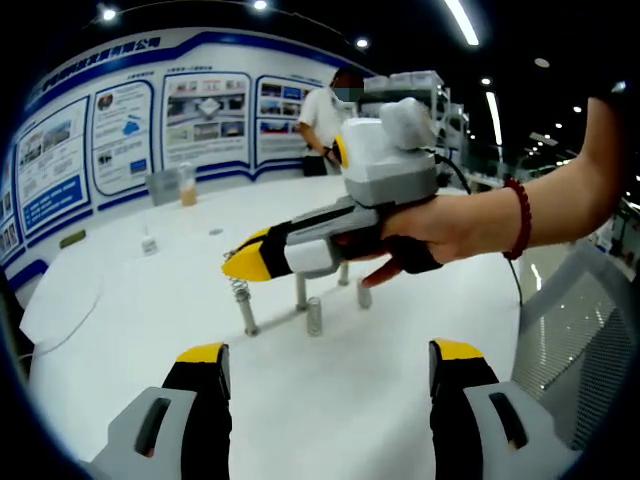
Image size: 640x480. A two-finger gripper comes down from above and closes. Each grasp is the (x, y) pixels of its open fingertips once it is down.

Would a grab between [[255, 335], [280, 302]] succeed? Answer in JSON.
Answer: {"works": false, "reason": "misses"}

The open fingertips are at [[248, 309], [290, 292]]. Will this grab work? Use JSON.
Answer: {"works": false, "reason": "finger_hits_object"}

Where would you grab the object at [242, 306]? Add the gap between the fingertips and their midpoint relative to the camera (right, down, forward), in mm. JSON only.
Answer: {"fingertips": [[229, 315], [261, 303]], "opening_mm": 37, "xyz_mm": [-83, 68, 204]}

